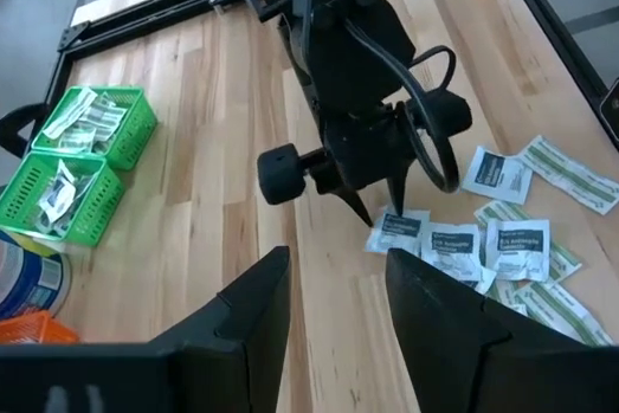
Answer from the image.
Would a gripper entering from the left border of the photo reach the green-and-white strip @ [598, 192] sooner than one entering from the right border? No
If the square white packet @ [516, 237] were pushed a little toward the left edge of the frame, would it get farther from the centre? No
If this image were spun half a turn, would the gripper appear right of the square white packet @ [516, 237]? Yes
